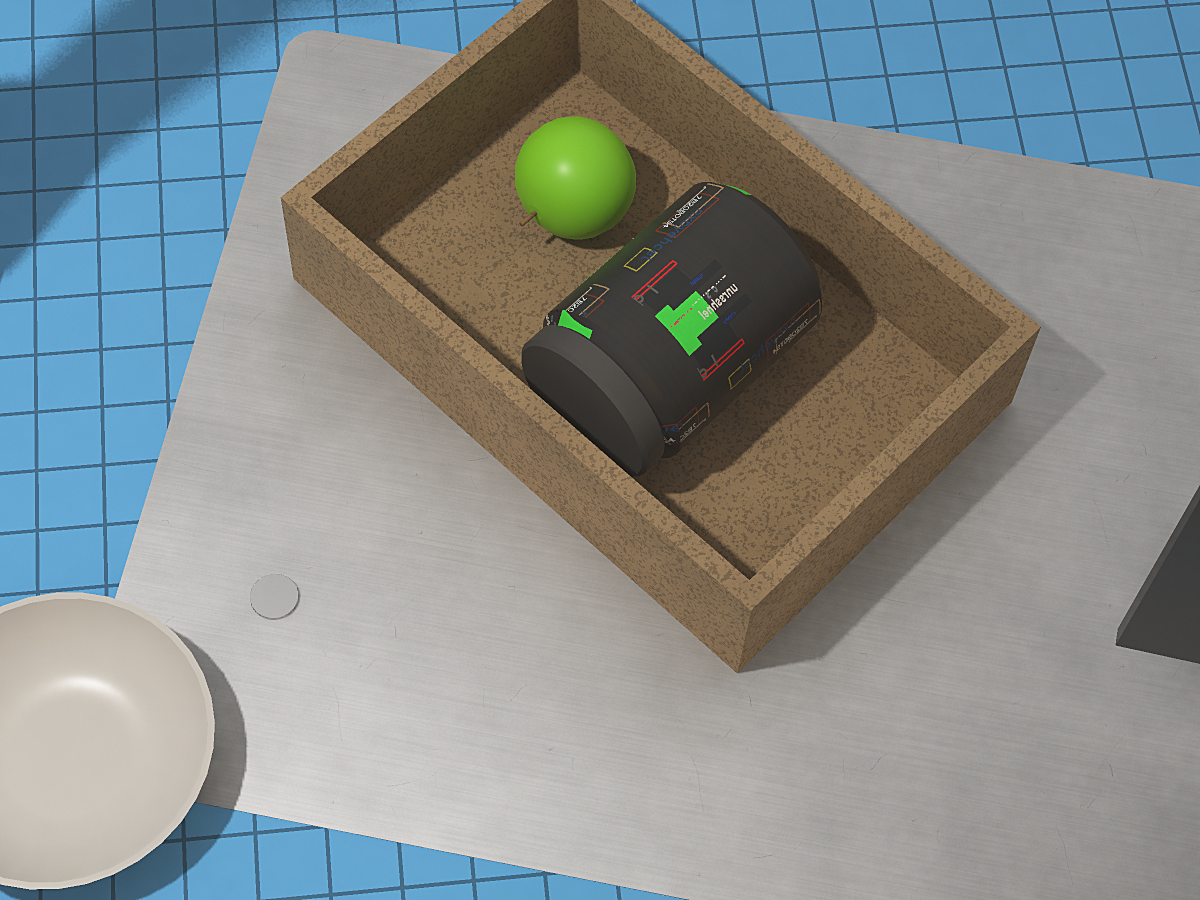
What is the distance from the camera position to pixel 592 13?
1.227 meters

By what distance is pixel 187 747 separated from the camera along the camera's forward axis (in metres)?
1.093

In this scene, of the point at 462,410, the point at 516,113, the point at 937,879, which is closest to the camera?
the point at 937,879

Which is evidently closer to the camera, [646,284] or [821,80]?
[646,284]

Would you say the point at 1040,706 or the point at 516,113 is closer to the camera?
the point at 1040,706

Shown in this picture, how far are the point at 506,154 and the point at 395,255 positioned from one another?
8.2cm

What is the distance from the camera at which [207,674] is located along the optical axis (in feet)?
3.693

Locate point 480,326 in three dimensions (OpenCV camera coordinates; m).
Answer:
(-0.059, -0.061, 1.209)

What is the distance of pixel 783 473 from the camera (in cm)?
117.7

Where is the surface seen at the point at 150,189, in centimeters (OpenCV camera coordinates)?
(-22.8, -13.2, 124.3)

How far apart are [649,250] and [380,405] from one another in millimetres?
158

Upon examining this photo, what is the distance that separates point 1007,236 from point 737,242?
18.4 cm

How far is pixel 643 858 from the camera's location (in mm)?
1093

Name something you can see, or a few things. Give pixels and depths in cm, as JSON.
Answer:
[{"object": "coin", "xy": [274, 596], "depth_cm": 114.2}, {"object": "bowl", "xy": [94, 737], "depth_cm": 110.6}]

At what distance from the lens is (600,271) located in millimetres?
1142

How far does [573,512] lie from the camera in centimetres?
115.0

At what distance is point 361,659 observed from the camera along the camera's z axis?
3.711ft

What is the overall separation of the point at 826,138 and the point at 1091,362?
0.181 m
